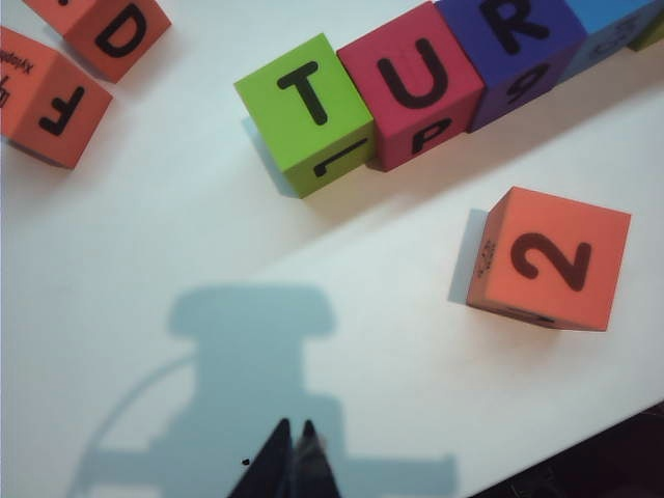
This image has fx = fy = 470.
Does the lime green block near <309, 113> stay within the width that fits between gripper fingers opened to 8 cm? Answer in JSON. Answer: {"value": true}
Look at the lime green block near <309, 113>: is the purple block near <520, 44> to its left or its right in the photo? Answer in JSON. Answer: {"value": "right"}
